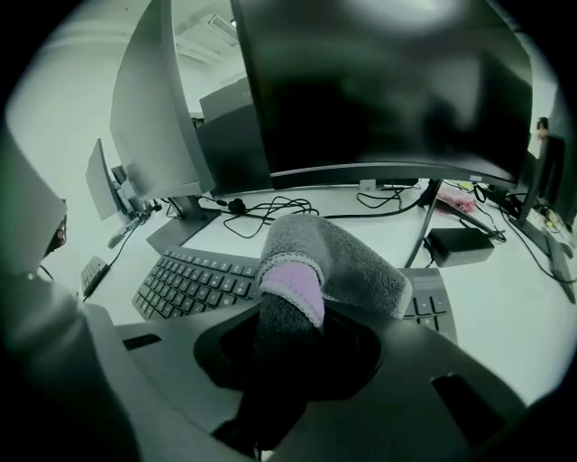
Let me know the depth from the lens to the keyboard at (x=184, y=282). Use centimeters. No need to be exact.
About 15 cm from the camera.

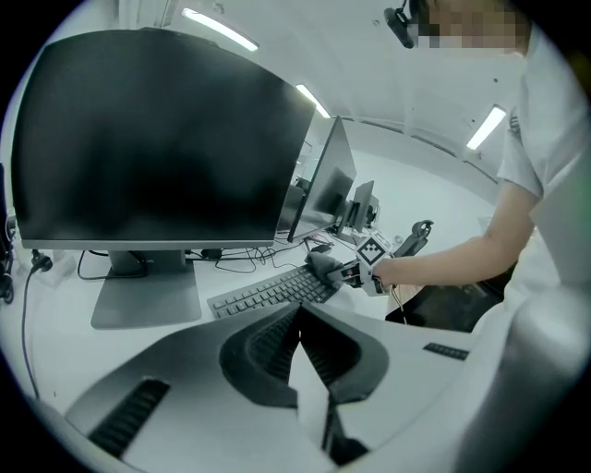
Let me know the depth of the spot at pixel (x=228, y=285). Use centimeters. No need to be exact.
About 30 cm from the camera.

